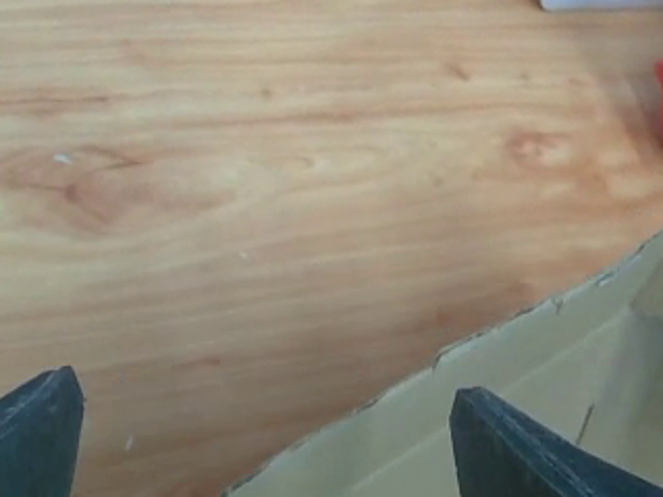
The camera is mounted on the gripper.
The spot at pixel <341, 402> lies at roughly 44.9 centimetres from the camera.
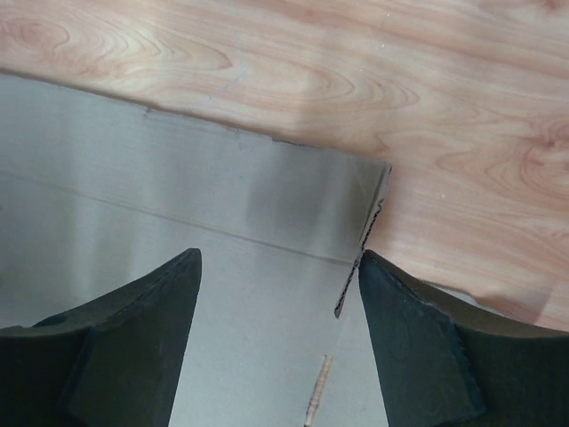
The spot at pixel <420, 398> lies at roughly 8.4 centimetres from the camera.
